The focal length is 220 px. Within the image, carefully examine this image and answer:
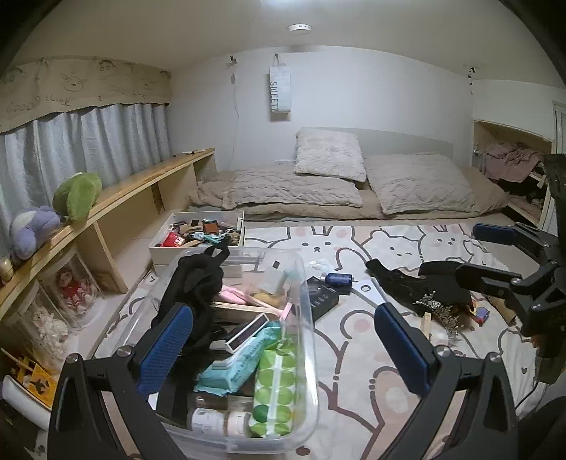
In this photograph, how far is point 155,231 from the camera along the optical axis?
2.954 ft

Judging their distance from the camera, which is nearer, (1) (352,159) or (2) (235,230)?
(2) (235,230)

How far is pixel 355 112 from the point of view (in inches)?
43.95

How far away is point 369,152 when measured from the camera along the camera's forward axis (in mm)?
1244

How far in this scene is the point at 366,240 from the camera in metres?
0.810

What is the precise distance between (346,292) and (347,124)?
3.507 feet

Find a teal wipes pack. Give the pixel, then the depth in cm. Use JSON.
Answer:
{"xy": [244, 357], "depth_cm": 25.8}

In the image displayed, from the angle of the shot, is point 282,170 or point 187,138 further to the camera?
point 187,138

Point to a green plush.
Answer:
(76,195)

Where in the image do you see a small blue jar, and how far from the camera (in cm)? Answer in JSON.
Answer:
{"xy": [337, 280], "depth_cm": 58.9}

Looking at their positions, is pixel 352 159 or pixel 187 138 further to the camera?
pixel 187 138

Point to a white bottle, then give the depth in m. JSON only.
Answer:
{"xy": [219, 421], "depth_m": 0.197}

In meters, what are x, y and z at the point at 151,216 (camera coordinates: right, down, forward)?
(-0.704, -0.141, 1.031)

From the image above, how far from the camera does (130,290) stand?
0.552 metres

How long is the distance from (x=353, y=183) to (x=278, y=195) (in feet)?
1.379

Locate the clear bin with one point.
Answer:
(307,340)

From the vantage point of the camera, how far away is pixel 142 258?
70.7 centimetres

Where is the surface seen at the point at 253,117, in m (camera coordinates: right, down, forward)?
(-0.165, -0.770, 1.183)

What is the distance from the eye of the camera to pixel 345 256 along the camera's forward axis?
73.8cm

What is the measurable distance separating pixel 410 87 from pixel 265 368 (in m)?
1.631

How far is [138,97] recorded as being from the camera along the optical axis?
2.603 ft

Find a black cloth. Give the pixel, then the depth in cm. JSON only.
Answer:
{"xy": [198, 283], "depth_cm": 35.6}

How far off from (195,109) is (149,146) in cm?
39.9
